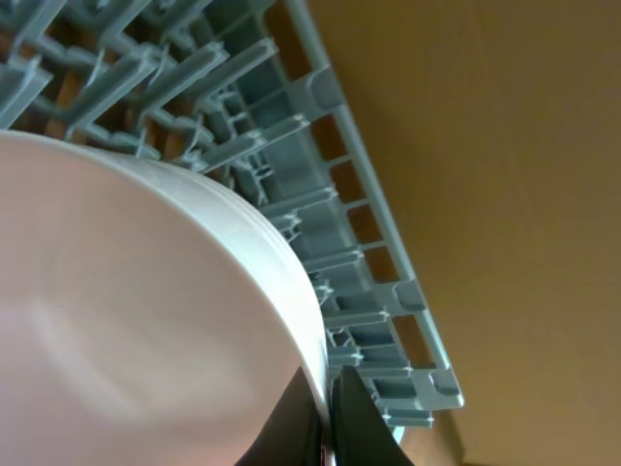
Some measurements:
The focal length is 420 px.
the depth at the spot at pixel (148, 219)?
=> 11.8 cm.
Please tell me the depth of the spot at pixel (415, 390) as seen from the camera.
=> 40.4 cm.
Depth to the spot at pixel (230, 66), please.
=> 30.5 cm.
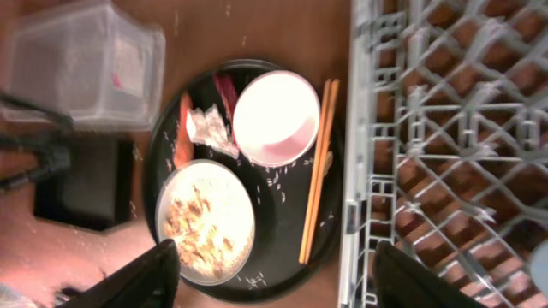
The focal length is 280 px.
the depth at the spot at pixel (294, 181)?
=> 38.8 cm.
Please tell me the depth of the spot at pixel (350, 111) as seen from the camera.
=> 26.7 cm.
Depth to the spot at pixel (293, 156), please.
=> 36.6 cm.
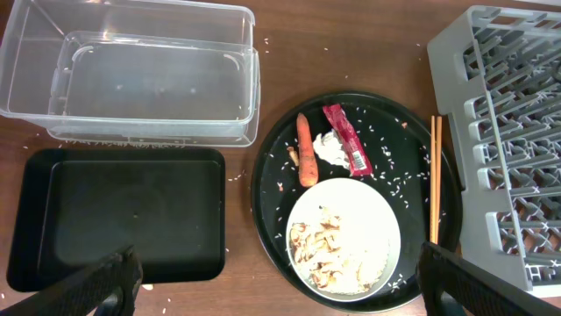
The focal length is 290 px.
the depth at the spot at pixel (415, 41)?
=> 58.7 cm.
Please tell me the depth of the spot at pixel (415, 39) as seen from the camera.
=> 58.8 cm.
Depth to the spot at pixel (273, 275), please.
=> 43.7 cm.
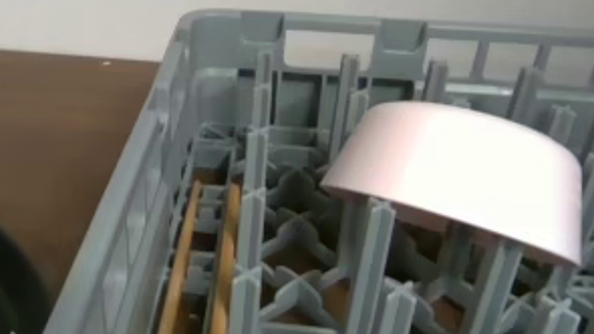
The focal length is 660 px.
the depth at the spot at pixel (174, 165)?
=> 37.6 cm.
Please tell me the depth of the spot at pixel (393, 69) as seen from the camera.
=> 47.7 cm.
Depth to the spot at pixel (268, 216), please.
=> 39.8 cm.
